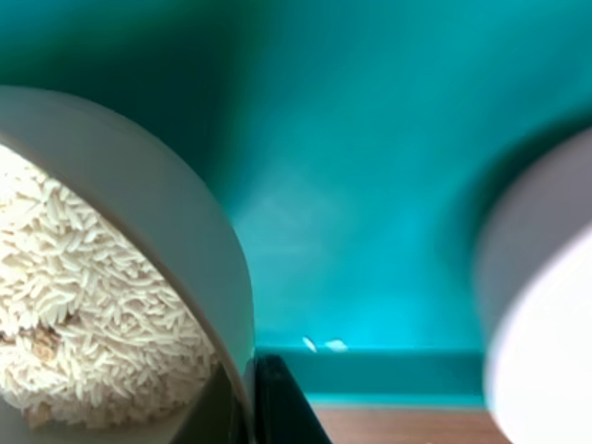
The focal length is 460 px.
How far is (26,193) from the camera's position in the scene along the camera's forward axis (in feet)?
0.366

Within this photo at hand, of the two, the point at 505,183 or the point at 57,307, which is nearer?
the point at 57,307

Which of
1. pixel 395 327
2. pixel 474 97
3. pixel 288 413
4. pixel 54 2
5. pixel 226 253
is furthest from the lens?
pixel 395 327

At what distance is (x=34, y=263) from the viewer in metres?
0.116

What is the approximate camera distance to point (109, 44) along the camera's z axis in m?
0.131

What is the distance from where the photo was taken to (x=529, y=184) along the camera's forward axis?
5.69 inches

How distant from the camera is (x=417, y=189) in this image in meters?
0.159

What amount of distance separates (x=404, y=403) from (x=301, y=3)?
0.151 metres

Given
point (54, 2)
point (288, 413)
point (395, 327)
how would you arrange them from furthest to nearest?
point (395, 327) > point (54, 2) > point (288, 413)

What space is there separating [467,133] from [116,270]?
0.113m

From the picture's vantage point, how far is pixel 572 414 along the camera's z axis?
14.1 cm

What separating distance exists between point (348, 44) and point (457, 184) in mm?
60

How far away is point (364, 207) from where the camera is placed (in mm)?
162

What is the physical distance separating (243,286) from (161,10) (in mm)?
82

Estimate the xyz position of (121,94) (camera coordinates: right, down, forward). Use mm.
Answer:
(-54, -39, 138)

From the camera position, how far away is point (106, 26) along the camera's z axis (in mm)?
128

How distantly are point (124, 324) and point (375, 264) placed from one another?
0.093 m

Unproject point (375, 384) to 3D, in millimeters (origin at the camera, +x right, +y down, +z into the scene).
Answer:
(31, 64, 188)

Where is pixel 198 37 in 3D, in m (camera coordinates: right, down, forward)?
(-0.028, -0.054, 0.131)

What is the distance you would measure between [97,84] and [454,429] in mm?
214

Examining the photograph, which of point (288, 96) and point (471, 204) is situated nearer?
point (288, 96)

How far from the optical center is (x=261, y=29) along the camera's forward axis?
0.131 meters
